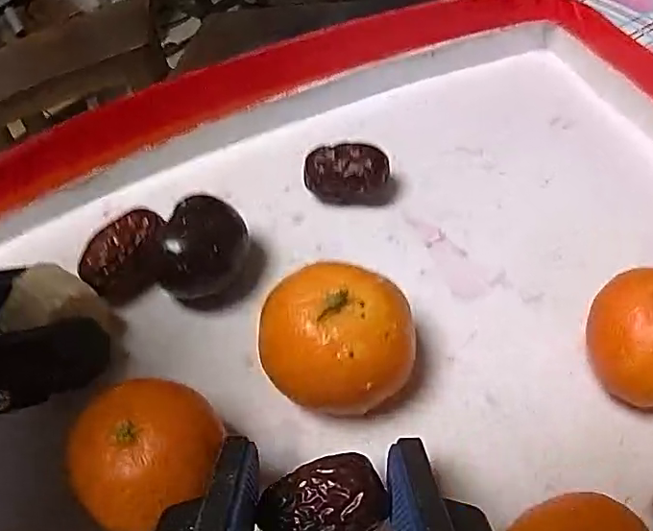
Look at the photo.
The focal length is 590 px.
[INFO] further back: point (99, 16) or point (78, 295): point (99, 16)
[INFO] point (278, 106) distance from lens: 21.2cm
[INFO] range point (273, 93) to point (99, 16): 101.7cm
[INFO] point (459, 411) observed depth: 14.0cm
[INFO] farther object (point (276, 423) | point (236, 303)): point (236, 303)
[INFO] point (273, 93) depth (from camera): 20.8cm
